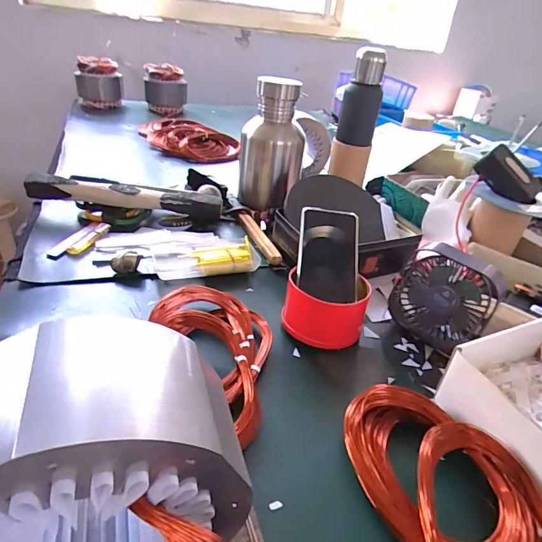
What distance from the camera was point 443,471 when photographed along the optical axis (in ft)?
1.281

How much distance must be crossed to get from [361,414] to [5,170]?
1.799 m

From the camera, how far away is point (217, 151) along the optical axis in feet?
3.651

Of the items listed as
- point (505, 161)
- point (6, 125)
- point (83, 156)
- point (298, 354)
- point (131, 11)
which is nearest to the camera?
point (298, 354)

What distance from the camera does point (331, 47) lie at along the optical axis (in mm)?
1724

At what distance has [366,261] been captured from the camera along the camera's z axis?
611 mm

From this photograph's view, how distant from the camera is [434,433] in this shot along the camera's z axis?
1.170 feet

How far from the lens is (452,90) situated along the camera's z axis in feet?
6.893

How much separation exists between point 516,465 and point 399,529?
0.119m

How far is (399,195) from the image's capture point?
820 millimetres

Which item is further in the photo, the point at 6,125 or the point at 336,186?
the point at 6,125

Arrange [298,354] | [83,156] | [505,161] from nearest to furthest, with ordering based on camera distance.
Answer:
[298,354], [505,161], [83,156]

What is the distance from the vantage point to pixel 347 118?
0.890 metres

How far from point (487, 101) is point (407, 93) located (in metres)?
0.999

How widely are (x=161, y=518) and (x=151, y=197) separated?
58.7 cm

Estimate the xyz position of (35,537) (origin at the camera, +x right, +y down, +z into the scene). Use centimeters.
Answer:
(-9.5, 10.7, 16.1)

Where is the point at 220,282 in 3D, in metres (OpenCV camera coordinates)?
(-0.075, 0.017, 0.589)

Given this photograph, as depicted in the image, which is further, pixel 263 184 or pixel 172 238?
pixel 263 184

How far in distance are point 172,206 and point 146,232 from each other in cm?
6.6

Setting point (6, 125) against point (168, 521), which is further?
point (6, 125)

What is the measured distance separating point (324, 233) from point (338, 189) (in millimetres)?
1171

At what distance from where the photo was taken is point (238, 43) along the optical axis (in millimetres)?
1806

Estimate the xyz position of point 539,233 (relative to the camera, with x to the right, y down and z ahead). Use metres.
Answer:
(0.496, -0.070, 0.739)
